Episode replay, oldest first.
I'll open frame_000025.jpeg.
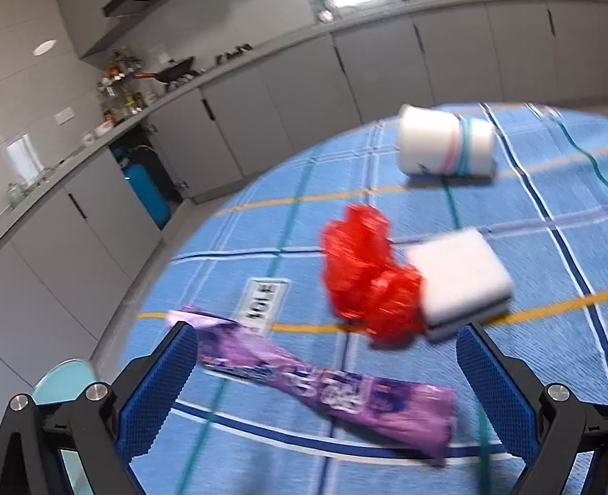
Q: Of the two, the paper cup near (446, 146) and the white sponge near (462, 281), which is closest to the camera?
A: The white sponge
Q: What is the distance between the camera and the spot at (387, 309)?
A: 16.8 centimeters
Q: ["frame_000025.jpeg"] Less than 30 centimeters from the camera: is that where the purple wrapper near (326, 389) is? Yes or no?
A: Yes
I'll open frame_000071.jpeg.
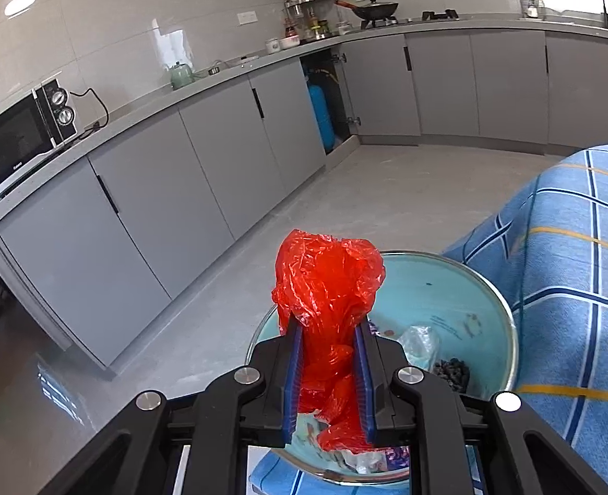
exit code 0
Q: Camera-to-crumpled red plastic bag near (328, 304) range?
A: 10.9 centimeters
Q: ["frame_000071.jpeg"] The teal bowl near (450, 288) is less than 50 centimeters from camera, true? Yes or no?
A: Yes
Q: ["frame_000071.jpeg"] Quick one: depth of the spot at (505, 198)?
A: 125.0 centimeters
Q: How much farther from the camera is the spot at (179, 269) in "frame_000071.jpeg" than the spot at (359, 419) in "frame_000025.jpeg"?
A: 108.7 centimeters
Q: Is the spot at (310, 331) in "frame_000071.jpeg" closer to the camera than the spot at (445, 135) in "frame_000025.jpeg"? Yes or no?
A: Yes
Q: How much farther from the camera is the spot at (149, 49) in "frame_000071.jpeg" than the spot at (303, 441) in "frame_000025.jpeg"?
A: 121.2 centimeters
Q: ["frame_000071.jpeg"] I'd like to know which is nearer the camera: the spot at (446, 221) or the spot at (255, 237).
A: The spot at (446, 221)
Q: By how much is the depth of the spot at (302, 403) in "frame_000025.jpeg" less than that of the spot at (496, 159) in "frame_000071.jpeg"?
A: 136.4 centimeters
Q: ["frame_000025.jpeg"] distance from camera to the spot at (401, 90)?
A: 153.0 centimeters
